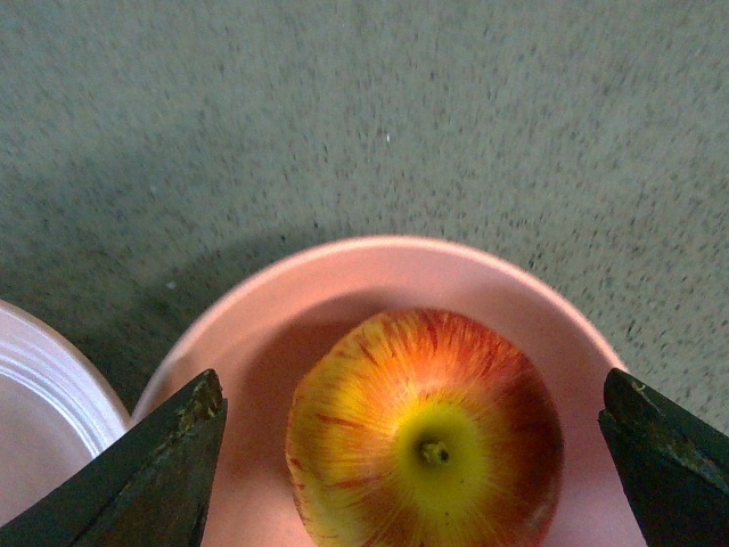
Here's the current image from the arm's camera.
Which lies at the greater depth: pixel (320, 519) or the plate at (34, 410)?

plate at (34, 410)

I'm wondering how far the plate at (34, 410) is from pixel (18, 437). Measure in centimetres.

1.0

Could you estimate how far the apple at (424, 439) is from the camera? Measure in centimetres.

10.1

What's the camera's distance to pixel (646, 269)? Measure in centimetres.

20.2

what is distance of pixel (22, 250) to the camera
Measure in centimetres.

17.5

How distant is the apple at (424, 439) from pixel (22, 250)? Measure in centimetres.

17.0

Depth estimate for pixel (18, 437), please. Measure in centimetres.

14.2

